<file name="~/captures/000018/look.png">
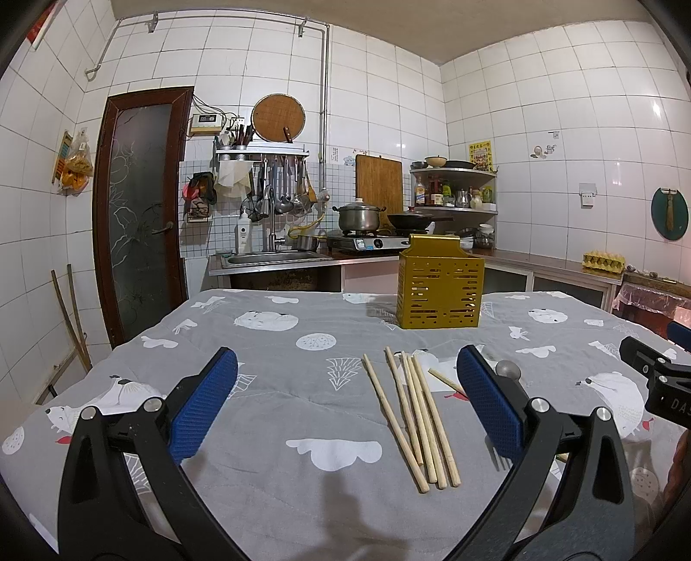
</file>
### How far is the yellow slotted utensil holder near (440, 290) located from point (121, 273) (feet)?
5.8

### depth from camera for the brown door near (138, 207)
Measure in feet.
4.1

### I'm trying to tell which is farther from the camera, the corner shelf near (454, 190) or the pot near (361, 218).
corner shelf

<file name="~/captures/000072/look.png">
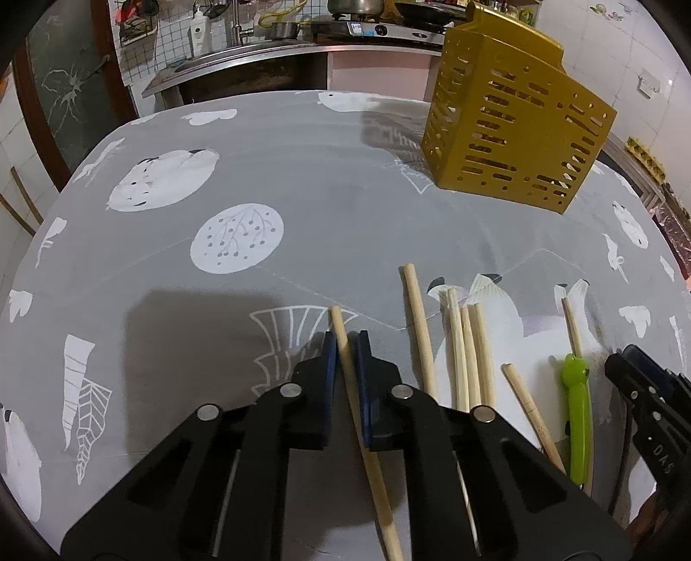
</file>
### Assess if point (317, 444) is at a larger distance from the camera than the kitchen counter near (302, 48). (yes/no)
no

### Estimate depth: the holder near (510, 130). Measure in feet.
0.5

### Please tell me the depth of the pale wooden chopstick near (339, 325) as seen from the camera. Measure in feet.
0.4

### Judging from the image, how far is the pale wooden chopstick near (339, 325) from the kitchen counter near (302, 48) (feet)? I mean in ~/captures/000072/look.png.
3.0

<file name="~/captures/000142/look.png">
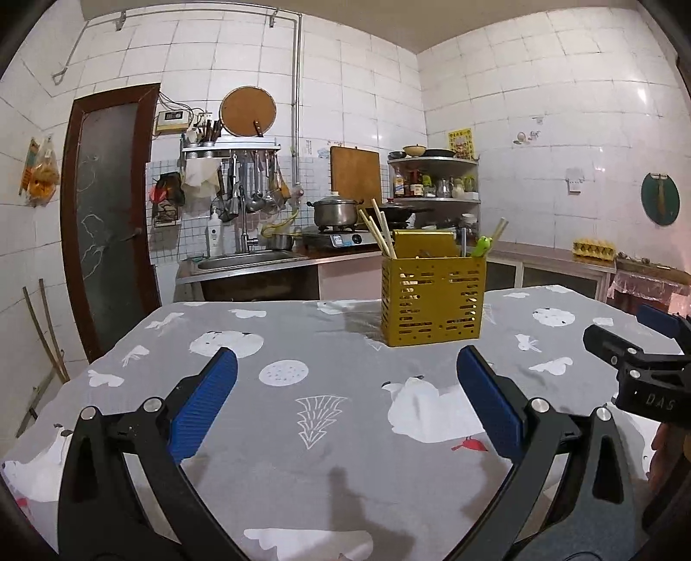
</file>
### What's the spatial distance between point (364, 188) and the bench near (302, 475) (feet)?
6.4

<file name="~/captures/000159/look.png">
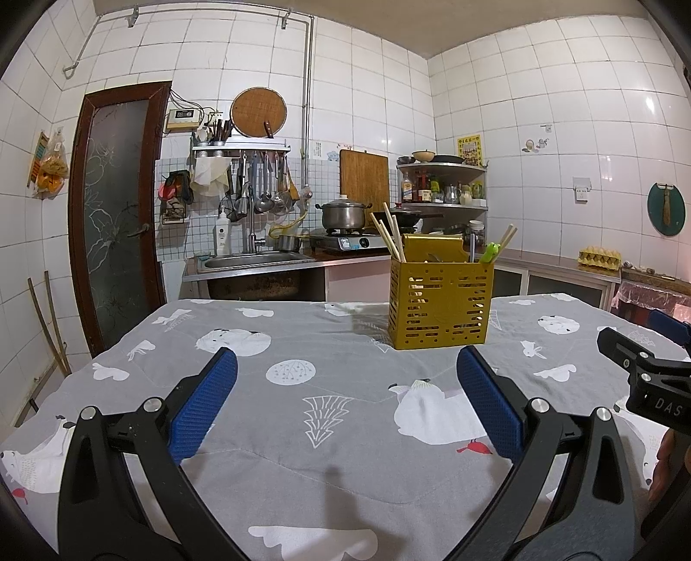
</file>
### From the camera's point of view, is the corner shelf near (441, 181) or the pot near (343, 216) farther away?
corner shelf

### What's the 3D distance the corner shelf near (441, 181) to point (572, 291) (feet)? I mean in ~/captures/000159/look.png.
4.6

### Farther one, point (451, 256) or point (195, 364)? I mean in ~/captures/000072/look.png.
point (451, 256)

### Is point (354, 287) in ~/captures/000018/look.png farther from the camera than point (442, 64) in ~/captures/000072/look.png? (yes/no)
yes

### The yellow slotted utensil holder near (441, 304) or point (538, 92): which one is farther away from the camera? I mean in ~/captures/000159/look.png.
point (538, 92)

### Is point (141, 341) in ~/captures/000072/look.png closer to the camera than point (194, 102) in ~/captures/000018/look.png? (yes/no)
yes

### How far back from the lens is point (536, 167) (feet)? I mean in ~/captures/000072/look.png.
0.6

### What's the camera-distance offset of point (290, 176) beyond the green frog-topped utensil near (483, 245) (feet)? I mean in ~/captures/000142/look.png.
4.1

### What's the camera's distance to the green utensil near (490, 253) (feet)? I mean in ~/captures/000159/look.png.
1.1

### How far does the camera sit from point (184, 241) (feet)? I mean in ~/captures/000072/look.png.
0.5

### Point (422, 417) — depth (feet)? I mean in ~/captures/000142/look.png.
0.7

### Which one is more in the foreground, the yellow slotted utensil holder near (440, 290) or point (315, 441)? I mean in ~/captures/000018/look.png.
point (315, 441)

